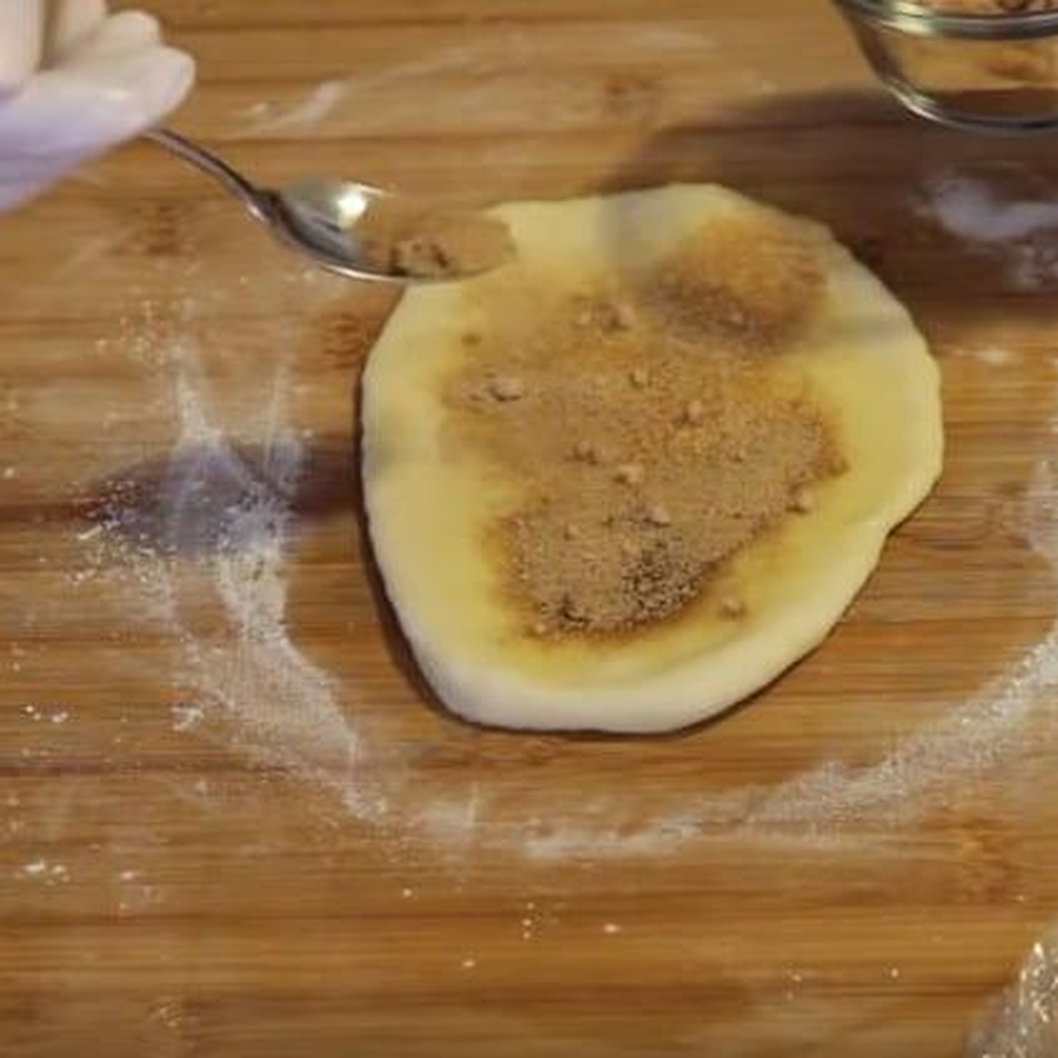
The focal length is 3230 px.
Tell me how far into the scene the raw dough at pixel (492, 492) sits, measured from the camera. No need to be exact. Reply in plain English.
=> Looking through the camera, the raw dough at pixel (492, 492) is about 681 mm away.
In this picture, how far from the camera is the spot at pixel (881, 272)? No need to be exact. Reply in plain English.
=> The depth at the spot at pixel (881, 272) is 716 mm.
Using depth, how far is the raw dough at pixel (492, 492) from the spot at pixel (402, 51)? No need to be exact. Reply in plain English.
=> As the crow flies, the raw dough at pixel (492, 492) to the spot at pixel (402, 51) is 132 mm.
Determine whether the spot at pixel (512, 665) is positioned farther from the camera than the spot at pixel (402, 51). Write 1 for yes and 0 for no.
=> 0
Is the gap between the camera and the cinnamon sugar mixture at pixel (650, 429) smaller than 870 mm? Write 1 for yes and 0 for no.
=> 1
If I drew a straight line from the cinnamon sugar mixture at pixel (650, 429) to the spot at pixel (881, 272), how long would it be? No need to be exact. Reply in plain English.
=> From the cinnamon sugar mixture at pixel (650, 429) to the spot at pixel (881, 272) it is 69 mm.
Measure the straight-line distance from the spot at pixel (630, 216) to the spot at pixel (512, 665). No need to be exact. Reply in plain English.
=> In the real scene, the spot at pixel (630, 216) and the spot at pixel (512, 665) are separated by 120 mm, point to point.
